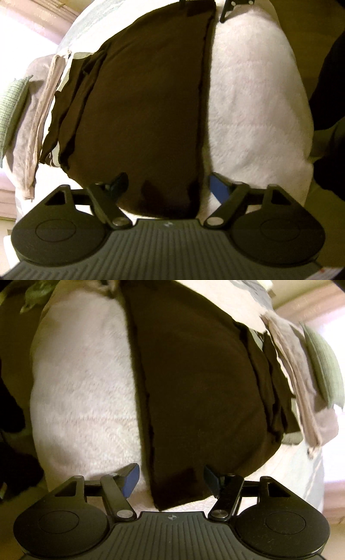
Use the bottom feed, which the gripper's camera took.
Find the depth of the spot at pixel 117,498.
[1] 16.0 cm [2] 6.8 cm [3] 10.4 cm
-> 2
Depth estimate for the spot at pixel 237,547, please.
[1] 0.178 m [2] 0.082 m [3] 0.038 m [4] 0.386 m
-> 3
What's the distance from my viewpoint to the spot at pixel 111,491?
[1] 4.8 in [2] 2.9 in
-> 2
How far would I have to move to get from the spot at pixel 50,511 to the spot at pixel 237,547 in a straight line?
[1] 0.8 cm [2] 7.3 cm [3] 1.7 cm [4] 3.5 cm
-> 2
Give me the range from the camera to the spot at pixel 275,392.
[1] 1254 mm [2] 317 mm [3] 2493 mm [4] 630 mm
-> 2
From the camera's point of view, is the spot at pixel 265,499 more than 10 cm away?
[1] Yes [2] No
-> 2
